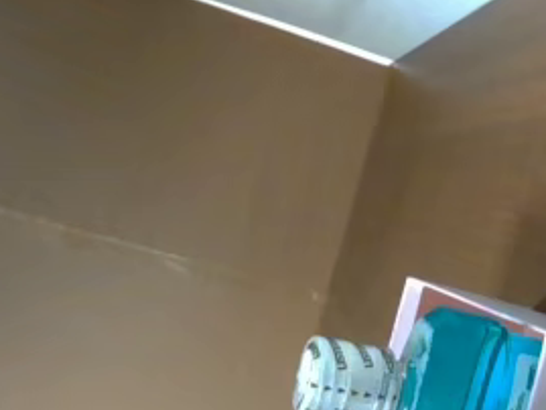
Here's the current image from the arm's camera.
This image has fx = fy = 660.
- distance between the surface at (x=262, y=307) and the surface at (x=1, y=3): 24.9 inches
- distance between the surface at (x=155, y=368) and the surface at (x=35, y=17): 23.3 inches
- distance between the surface at (x=342, y=116) and the surface at (x=350, y=210): 6.3 inches
- lens-to-surface at (x=262, y=307) distance: 44.7 inches
- depth to the surface at (x=350, y=210): 44.8 inches
